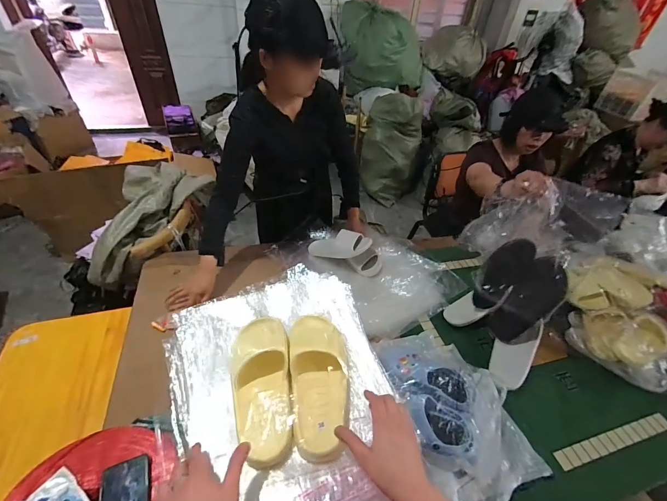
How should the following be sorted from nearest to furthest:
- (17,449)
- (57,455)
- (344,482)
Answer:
(344,482) → (57,455) → (17,449)

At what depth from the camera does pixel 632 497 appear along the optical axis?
2.467 feet

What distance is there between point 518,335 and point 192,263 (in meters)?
1.130

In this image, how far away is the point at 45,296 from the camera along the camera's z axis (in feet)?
6.361

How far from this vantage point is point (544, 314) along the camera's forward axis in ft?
2.998

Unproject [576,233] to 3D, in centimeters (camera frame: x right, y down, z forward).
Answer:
(120.6, -8.6, 152.2)

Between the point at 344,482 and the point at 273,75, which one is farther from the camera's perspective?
the point at 273,75

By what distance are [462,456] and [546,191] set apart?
0.690 m

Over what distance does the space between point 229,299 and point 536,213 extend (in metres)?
0.884

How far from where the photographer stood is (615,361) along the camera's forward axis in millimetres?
998

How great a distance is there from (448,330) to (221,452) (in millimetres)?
802

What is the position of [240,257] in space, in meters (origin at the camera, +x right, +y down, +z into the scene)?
(-0.356, 0.026, 1.208)

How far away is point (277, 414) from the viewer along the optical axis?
49.8 centimetres

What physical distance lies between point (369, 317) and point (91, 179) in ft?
6.572

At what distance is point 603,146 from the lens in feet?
6.258

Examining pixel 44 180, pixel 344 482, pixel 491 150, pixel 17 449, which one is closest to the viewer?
pixel 344 482

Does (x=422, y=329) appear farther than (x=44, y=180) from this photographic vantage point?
No

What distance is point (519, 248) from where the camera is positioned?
0.868 meters

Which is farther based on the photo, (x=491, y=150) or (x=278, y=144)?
(x=491, y=150)

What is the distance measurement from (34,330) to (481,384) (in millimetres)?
1269

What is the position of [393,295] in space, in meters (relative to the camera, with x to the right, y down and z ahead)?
(0.205, 0.154, 1.067)

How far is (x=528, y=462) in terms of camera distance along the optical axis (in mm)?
745

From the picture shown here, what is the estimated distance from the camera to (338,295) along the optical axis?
709 millimetres
